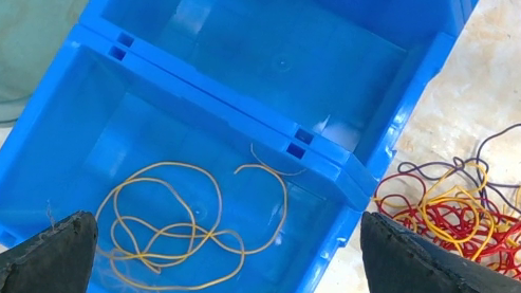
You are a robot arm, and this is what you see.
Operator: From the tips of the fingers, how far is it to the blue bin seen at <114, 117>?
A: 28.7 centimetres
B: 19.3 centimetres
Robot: A
